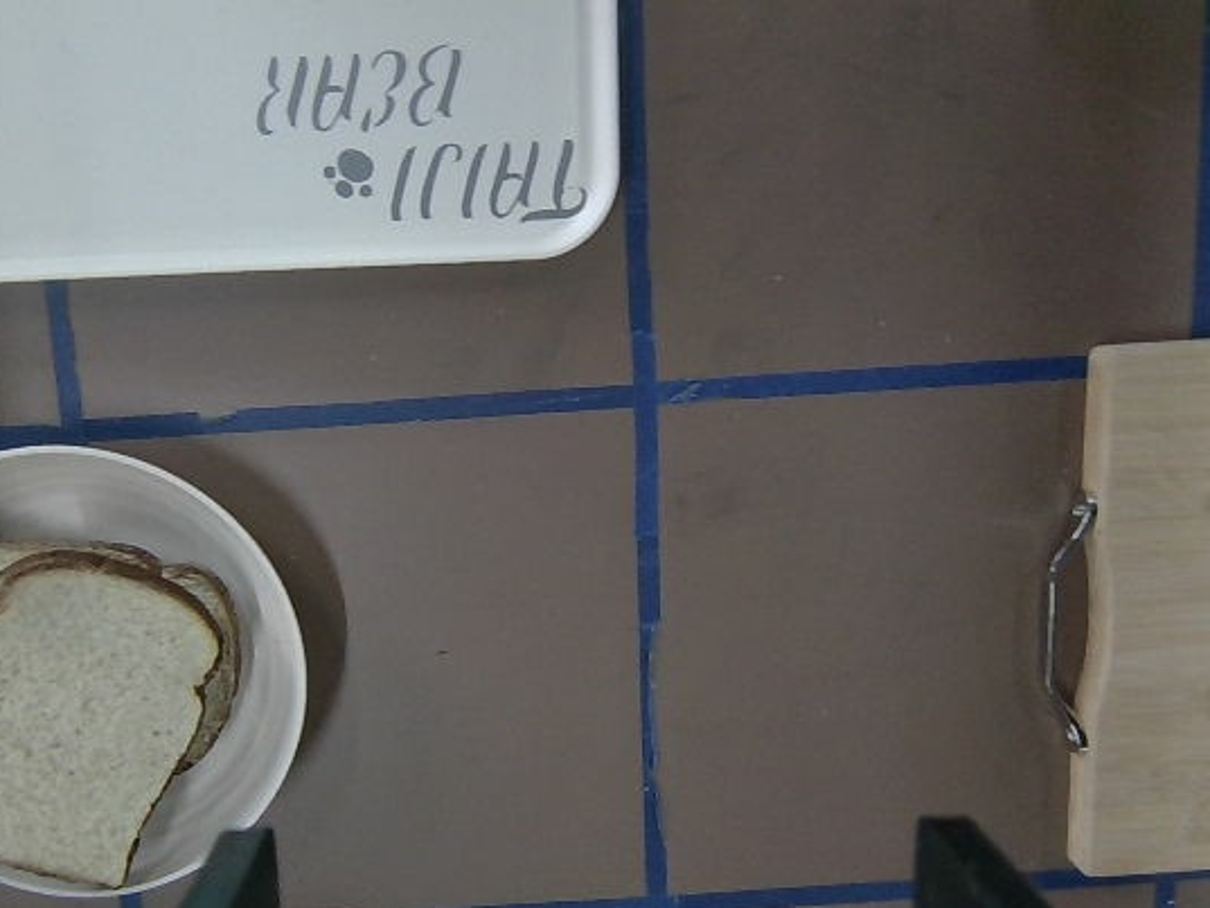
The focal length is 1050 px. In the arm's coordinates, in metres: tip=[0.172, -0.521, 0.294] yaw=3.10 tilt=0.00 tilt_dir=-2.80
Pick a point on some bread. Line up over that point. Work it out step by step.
Bread: at (43, 737)
Where the gripper would land: (540, 526)
Offset right in the image ~ -0.203 m
Offset up in the image ~ -0.076 m
Image right, in the arm's axes = (cos(yaw), sin(yaw)) = (cos(3.10), sin(3.10)) = (-0.999, 0.042)
Image up, in the arm's axes = (-sin(yaw), cos(yaw)) = (-0.042, -0.999)
Move = offset right * image right + offset up * image up = -0.203 * (-0.999, 0.042) + (-0.076) * (-0.042, -0.999) = (0.206, 0.067) m
Goal = tip + move = (0.172, -0.521) + (0.206, 0.067) = (0.378, -0.454) m
Distance to move = sqrt(0.206**2 + 0.067**2) = 0.217 m
Lined up already (within 0.02 m)? 0.217 >= 0.02, so no
